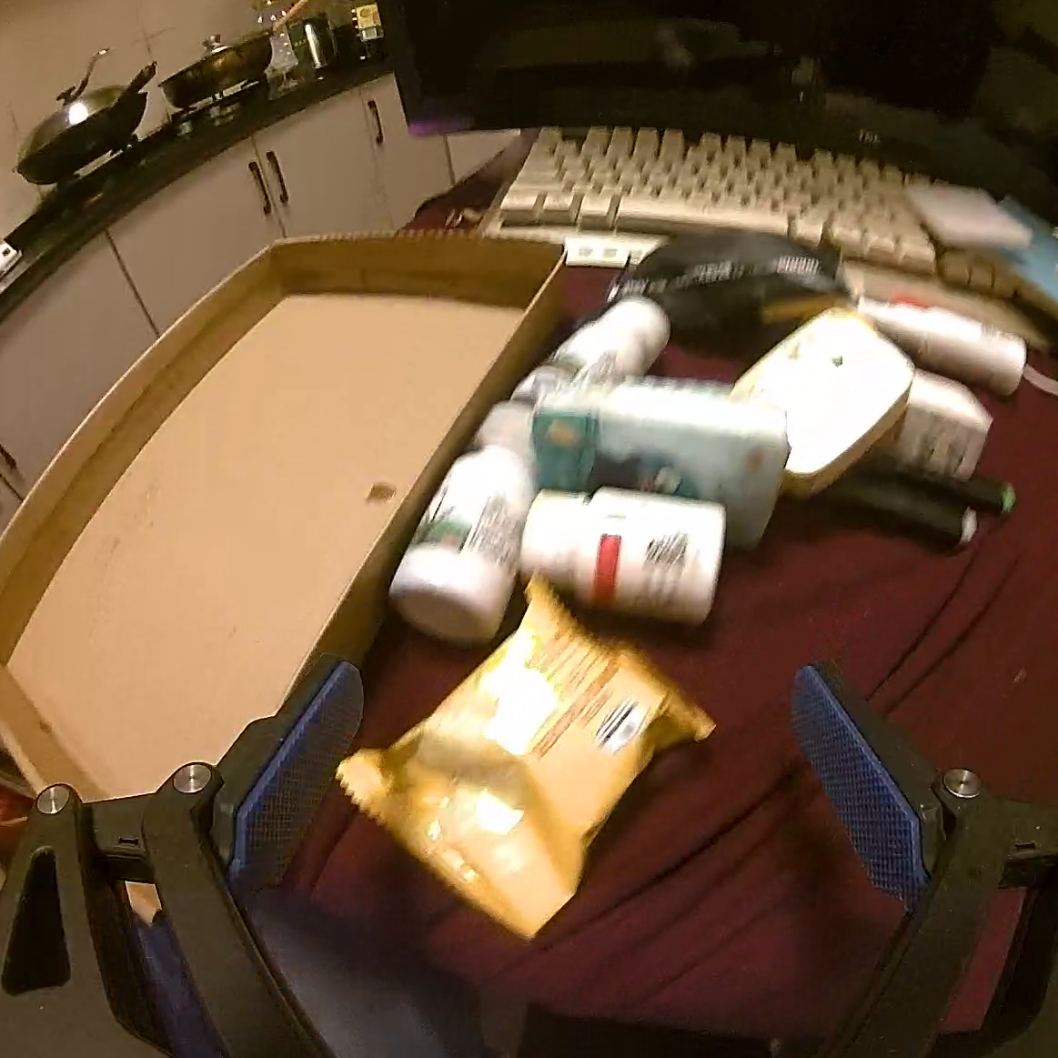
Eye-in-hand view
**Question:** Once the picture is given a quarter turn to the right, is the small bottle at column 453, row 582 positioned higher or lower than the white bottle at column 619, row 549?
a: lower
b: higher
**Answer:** b

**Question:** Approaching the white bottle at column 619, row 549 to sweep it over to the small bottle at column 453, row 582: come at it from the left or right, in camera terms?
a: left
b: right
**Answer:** b

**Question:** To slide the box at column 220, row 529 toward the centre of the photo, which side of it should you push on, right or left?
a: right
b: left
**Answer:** b

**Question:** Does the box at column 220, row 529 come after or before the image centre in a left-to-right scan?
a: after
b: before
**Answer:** b

